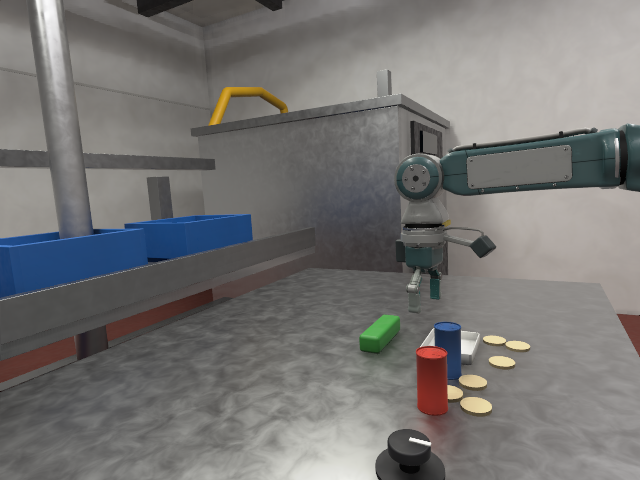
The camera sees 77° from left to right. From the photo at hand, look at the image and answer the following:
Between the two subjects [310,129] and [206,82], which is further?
[206,82]

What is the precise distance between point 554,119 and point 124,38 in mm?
4598

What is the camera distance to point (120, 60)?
4.484 m

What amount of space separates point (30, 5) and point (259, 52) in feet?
12.350

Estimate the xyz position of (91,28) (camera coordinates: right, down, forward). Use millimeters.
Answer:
(-2382, -2204, 4191)

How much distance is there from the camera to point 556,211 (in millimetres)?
3851

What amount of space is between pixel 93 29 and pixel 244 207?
2.645m

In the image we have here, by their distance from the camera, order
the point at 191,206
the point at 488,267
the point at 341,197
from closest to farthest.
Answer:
the point at 341,197 < the point at 488,267 < the point at 191,206

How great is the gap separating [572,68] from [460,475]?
411.5cm

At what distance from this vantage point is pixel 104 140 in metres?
4.331

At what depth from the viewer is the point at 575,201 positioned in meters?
3.766

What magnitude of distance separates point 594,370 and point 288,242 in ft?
5.868

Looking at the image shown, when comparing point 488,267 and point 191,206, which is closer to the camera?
point 488,267

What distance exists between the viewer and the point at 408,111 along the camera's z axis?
3.018 m

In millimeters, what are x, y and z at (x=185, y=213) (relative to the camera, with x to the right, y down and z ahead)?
(-1783, -351, 5331)

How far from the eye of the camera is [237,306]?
1637 millimetres

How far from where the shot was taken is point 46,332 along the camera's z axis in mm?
1285

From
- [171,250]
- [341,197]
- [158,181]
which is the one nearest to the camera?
[171,250]

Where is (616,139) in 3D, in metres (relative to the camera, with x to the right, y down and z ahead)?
(0.347, -0.117, 0.470)

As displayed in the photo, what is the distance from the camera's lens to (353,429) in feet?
2.519

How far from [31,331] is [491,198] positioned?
3.963 metres

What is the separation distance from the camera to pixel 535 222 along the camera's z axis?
3949mm

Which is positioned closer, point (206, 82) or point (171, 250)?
point (171, 250)
